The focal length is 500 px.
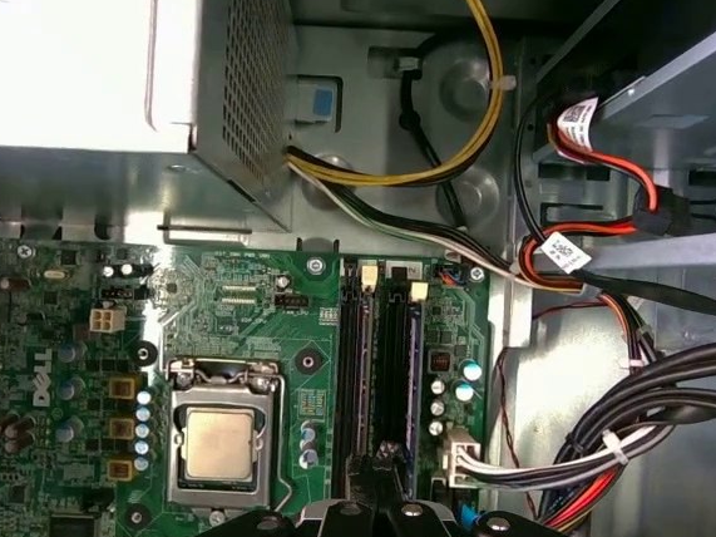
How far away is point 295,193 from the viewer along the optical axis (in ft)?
0.770

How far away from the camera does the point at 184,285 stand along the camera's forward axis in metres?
0.223

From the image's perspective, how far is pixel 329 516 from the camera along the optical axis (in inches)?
3.90

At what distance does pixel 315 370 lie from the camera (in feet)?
0.731

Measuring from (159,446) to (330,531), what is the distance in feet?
0.509

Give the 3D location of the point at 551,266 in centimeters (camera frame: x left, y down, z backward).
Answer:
(-8.1, -0.1, -21.1)

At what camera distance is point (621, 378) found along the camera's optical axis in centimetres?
24.4

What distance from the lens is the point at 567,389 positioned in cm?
24.2

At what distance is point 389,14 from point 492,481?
20.3 cm

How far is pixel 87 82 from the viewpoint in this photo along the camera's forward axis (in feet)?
0.271

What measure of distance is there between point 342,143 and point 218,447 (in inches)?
5.90

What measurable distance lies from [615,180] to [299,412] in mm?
181

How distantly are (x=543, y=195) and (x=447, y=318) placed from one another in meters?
0.073

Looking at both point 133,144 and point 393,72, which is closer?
point 133,144

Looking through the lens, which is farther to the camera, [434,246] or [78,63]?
[434,246]

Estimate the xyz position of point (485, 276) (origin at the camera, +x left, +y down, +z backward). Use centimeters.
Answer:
(-5.8, 0.4, -22.7)

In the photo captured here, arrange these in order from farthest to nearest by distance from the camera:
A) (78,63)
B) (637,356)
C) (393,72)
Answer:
(393,72) > (637,356) > (78,63)

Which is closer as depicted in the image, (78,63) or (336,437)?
(78,63)

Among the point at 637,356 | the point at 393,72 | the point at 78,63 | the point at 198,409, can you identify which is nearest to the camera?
the point at 78,63

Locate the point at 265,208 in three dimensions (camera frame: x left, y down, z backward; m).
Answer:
(0.030, -0.020, -0.163)

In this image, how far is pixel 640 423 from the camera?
172 mm

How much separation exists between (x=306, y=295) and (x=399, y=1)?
0.133 meters

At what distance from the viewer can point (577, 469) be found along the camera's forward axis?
17.3 cm
